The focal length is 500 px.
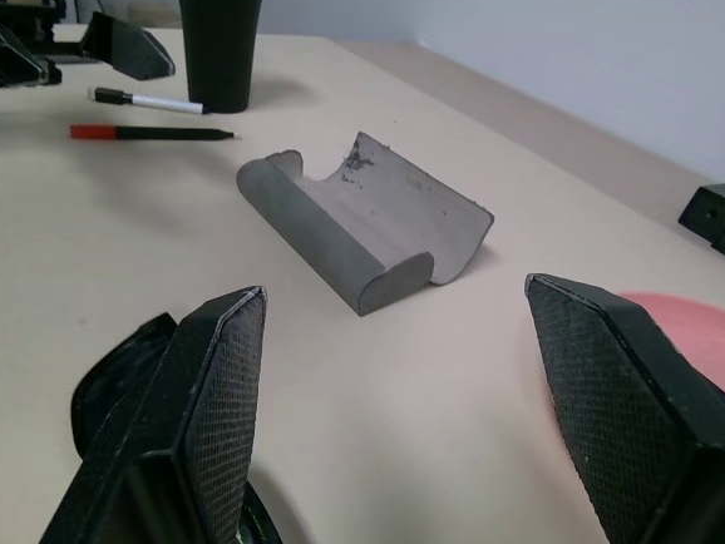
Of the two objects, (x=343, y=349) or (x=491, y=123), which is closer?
(x=343, y=349)

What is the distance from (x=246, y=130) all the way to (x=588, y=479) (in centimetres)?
44.8

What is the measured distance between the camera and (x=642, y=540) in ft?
0.21

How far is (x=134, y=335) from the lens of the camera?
216 mm

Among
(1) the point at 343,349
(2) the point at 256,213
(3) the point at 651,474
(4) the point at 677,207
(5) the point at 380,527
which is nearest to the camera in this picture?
(3) the point at 651,474

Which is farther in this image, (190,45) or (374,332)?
(190,45)

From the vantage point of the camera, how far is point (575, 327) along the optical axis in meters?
0.08

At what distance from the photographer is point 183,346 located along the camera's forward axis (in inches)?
2.74

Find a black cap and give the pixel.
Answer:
(112, 97)

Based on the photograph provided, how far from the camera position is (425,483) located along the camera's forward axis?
0.21 m

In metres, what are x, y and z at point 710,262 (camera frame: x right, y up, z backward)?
(0.302, 0.008, -0.432)

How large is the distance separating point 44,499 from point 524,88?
768 mm

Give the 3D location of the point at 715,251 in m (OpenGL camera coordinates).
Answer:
(0.321, 0.019, -0.453)

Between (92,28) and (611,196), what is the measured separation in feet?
1.57

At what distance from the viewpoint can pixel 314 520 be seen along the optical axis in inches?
7.47

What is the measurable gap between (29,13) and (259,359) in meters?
0.32

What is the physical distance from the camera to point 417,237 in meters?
0.37

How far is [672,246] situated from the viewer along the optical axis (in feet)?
1.46
